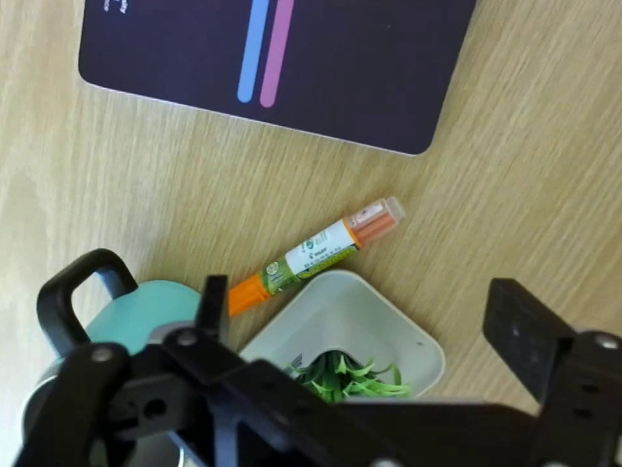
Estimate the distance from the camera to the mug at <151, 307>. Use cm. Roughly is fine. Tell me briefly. 28 centimetres from the camera.
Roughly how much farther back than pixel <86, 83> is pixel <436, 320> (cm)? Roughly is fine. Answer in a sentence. My estimate is 5 centimetres.
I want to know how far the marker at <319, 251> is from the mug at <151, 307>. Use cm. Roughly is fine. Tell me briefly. approx 11 centimetres
